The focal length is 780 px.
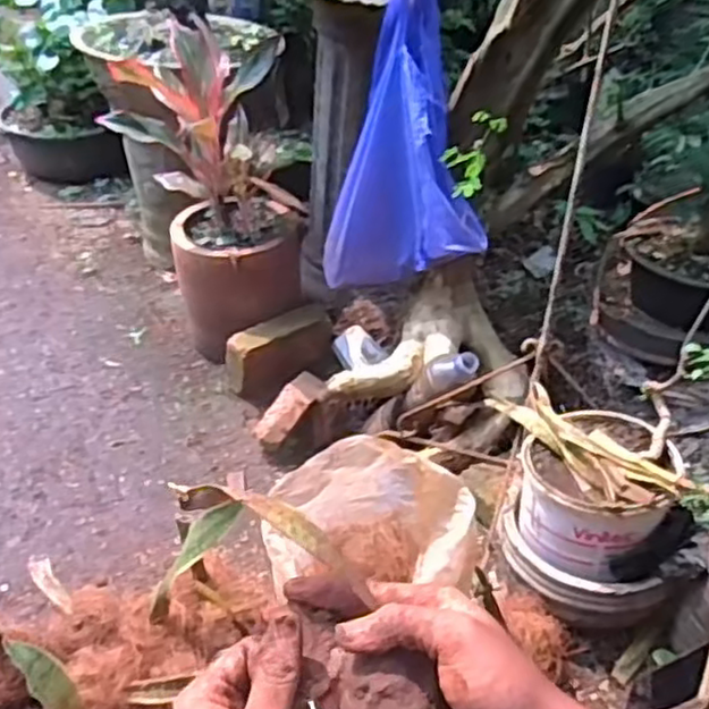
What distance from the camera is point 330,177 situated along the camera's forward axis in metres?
1.52

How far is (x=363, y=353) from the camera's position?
141.3cm

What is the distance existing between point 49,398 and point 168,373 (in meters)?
0.21

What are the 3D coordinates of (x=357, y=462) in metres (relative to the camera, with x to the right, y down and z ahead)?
(0.003, 0.110, 0.773)

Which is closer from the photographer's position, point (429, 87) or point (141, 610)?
point (141, 610)

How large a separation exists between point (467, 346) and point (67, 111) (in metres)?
1.32

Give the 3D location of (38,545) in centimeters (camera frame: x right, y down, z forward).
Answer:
(-44.9, 27.4, 108.3)

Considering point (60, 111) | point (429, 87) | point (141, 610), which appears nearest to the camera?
point (141, 610)

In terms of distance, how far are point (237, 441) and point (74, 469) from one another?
260mm

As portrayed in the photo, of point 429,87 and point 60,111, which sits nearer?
point 429,87

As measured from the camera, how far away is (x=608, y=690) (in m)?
0.93

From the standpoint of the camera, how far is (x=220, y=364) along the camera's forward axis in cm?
143.1

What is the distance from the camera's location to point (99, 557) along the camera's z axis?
1.06 m

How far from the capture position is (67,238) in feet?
6.08

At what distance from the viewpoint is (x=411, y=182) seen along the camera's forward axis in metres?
1.15

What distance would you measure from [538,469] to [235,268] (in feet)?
2.03

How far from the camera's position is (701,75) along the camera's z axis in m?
1.02

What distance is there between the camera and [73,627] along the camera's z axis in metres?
0.88

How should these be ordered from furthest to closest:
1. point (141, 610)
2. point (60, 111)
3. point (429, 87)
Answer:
point (60, 111) → point (429, 87) → point (141, 610)

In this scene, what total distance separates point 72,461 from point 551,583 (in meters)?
0.76

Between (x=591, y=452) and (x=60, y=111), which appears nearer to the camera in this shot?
(x=591, y=452)

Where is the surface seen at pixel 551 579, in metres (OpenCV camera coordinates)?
(0.243, 0.279, 0.939)

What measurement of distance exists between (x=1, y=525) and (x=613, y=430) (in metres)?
0.87
